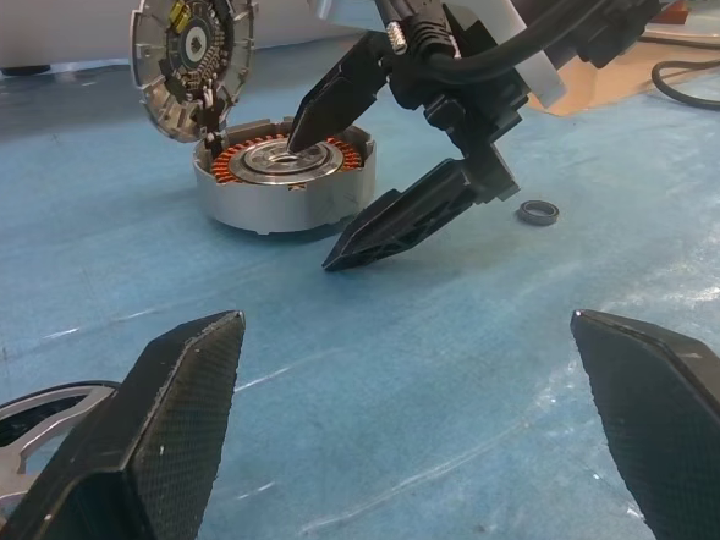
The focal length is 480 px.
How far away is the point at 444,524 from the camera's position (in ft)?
0.406

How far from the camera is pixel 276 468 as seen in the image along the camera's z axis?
138 mm

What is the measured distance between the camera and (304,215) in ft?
0.770

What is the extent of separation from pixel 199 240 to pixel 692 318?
0.226 meters

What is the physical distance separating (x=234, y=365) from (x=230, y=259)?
13.9 cm

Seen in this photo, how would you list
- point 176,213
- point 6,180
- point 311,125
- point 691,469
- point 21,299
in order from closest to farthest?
point 691,469 → point 21,299 → point 311,125 → point 176,213 → point 6,180

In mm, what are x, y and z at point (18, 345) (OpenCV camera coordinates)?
(-132, 29, 180)

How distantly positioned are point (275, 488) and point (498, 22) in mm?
162

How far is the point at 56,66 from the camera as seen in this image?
52.7 centimetres

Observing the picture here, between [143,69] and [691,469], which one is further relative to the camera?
[143,69]

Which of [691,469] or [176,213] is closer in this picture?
[691,469]

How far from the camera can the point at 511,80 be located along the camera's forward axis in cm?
17.3

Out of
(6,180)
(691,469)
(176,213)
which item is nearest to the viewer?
(691,469)

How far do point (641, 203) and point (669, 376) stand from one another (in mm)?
239

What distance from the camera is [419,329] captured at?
18.7cm

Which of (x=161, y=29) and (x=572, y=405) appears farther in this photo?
(x=161, y=29)

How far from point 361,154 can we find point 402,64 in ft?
0.279

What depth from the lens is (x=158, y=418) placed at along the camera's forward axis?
64mm

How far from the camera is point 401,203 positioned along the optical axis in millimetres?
203

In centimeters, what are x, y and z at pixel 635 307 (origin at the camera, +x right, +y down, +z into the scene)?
(11.5, 1.6, 19.8)

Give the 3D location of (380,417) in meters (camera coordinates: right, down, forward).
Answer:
(0.007, 0.048, 0.153)

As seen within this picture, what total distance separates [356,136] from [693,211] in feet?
0.633

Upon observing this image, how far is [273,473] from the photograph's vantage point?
0.136 metres
